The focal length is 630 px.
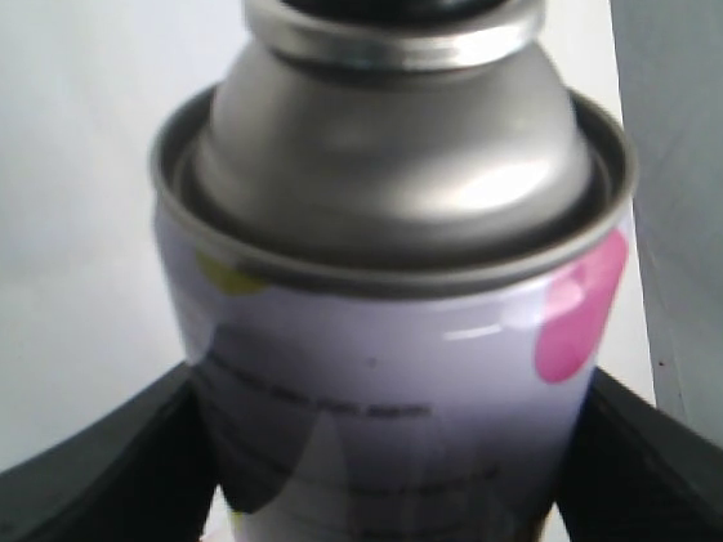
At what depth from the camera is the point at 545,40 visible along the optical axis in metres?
0.402

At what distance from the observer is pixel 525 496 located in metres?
0.091

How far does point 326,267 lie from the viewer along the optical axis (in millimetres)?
65

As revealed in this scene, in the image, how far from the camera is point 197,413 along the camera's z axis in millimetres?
107

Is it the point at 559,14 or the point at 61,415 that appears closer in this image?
the point at 61,415

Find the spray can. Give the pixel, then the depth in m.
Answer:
(393,332), 0.066 m

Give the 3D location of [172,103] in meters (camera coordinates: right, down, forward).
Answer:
(-0.067, -0.059, 0.225)

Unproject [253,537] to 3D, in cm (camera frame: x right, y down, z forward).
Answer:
(-1.6, 4.0, 9.8)

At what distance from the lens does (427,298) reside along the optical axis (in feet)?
0.214

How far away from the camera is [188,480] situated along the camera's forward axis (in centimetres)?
10.5

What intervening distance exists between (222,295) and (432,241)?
23 millimetres

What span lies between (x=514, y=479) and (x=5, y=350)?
0.163 m

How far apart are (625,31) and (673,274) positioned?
11.64 inches

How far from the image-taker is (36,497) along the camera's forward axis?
0.070 meters

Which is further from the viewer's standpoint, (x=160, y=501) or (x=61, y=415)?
(x=61, y=415)

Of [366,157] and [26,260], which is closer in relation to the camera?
[366,157]

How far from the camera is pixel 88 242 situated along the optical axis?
207 mm

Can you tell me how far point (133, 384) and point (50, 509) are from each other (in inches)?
6.24
